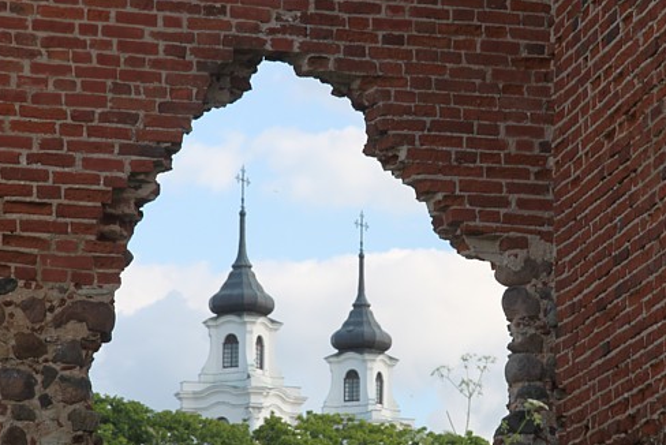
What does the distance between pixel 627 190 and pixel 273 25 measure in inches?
99.7

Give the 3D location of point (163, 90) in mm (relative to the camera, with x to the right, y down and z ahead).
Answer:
(-979, -759, 15279)

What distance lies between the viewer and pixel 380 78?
15.7m

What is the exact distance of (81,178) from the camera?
49.3ft

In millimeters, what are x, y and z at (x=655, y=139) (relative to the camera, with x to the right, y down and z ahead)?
(1674, -428, 13754)

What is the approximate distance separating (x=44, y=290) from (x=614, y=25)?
11.5ft

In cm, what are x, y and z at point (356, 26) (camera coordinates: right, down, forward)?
(14, -116, 1568)

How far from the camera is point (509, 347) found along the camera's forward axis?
15701 mm

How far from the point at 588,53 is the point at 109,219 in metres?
2.90

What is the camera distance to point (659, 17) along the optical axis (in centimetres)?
1375

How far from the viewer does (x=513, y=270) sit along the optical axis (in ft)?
51.2

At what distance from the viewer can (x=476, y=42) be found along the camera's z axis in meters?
15.9

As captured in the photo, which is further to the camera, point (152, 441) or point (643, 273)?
point (152, 441)

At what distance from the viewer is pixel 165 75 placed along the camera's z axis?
1530 cm

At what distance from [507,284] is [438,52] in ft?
4.73

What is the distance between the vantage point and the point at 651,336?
13.6 metres

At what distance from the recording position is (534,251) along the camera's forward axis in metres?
15.6

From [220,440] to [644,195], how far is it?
4716 cm

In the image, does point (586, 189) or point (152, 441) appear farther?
point (152, 441)

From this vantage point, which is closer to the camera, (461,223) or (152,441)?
(461,223)

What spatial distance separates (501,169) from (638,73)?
1.73 metres
